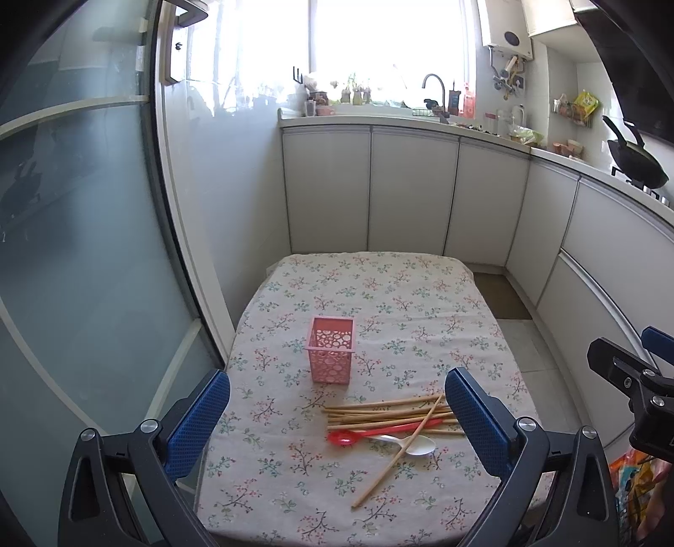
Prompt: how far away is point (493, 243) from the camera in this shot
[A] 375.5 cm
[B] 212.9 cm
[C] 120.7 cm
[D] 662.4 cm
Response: [C] 120.7 cm

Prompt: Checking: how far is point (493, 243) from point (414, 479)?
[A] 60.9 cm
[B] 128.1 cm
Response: [B] 128.1 cm

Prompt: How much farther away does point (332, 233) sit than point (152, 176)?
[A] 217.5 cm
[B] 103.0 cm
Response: [B] 103.0 cm

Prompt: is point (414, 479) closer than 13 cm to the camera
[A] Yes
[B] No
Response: [B] No

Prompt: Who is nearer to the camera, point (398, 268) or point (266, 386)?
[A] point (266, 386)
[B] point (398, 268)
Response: [A] point (266, 386)

